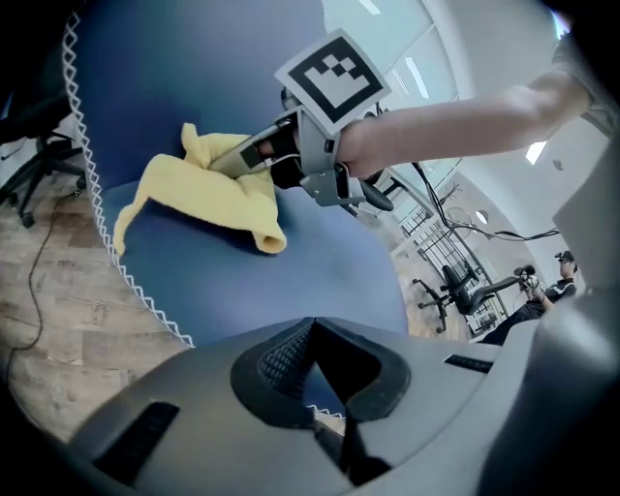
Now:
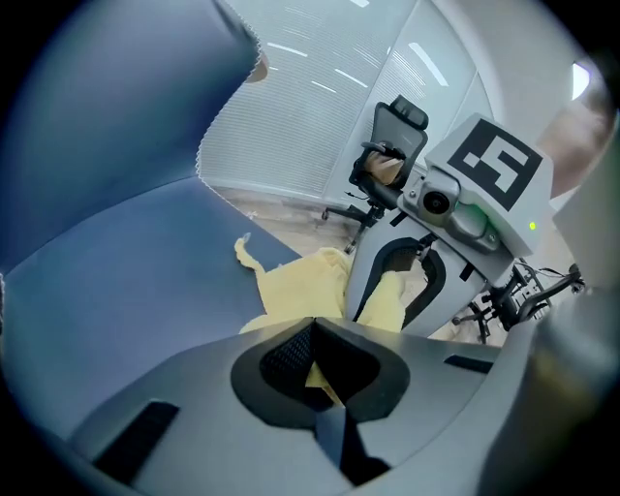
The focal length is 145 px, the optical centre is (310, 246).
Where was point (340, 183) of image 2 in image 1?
hidden
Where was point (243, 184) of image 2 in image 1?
hidden
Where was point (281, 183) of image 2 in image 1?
hidden
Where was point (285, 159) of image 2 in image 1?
hidden
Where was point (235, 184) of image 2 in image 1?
hidden
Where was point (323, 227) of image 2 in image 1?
hidden
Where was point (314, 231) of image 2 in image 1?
hidden
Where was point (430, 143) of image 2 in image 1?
hidden
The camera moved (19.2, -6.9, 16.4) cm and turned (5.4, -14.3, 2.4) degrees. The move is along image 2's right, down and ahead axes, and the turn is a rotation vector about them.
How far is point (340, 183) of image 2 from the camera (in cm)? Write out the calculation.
Match in image 1: hidden, so can't triangulate
Estimated depth: about 123.7 cm
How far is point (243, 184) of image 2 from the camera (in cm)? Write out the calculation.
Match in image 1: hidden, so can't triangulate
Estimated depth: about 101.4 cm
